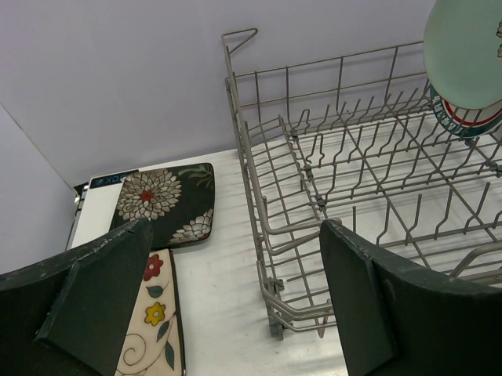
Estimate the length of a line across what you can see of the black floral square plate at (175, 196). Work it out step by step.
True size ≈ 19.3 cm
Opposite edges: (113, 214), (213, 202)
Apparent size = √((213 − 113)² + (214 − 202)²) = 101 px
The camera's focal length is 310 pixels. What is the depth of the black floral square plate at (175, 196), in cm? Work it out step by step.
Distance = focal length × true size / apparent size = 310 × 19.3 / 101 = 59.2 cm
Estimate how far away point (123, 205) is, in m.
0.602
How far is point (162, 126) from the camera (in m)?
0.636
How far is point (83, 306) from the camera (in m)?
0.089
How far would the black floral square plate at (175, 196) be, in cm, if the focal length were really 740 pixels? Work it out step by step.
Distance = focal length × true size / apparent size = 740 × 19.3 / 101 = 141.4 cm
